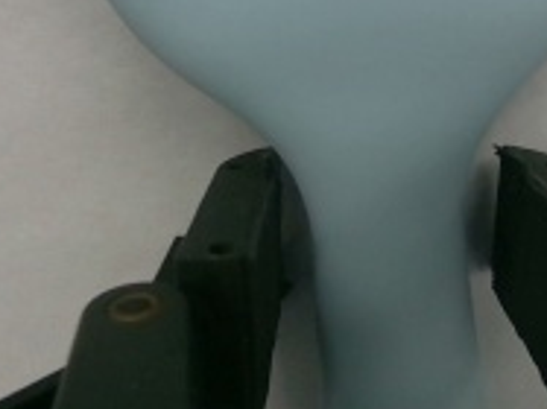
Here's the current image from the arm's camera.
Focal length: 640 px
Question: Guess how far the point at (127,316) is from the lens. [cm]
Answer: The camera is 7 centimeters from the point at (127,316).

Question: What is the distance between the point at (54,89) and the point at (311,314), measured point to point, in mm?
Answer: approx 62 millimeters

